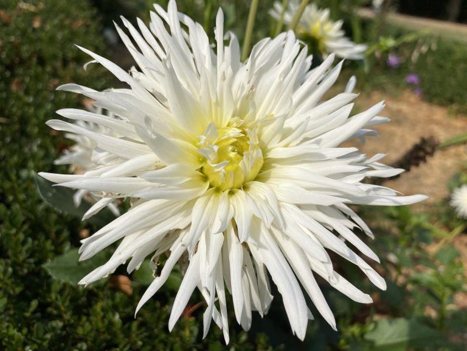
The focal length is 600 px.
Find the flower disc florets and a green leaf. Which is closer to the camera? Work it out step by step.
Flower disc florets: pixel (230, 155), depth ≈ 30.8 cm
Green leaf: pixel (402, 335), depth ≈ 44.0 cm
Comparison: 30.8 < 44.0
Answer: flower disc florets
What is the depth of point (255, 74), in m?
0.32
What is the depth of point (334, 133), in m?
0.31
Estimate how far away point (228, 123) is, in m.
0.32
